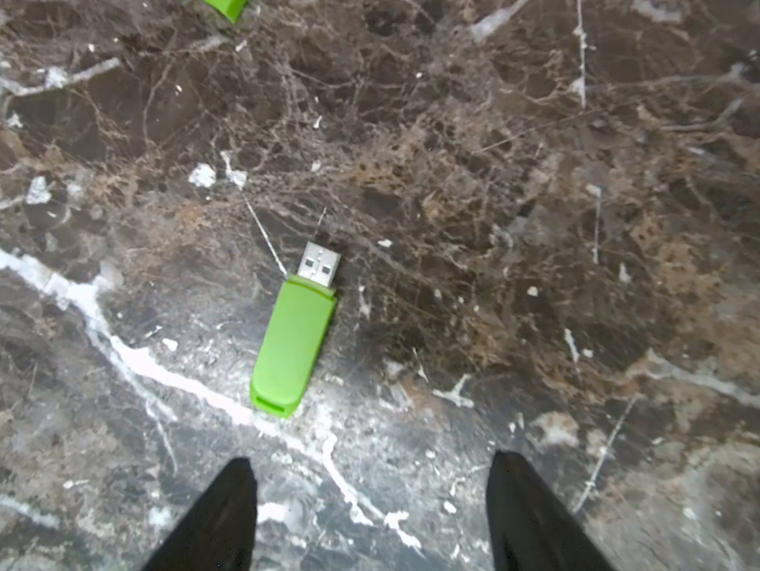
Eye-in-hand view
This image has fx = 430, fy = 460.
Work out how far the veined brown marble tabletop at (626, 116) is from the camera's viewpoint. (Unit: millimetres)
140
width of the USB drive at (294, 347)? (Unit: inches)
0.7
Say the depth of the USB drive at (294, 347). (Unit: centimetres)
14.3
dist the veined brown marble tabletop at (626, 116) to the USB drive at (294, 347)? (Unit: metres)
0.129
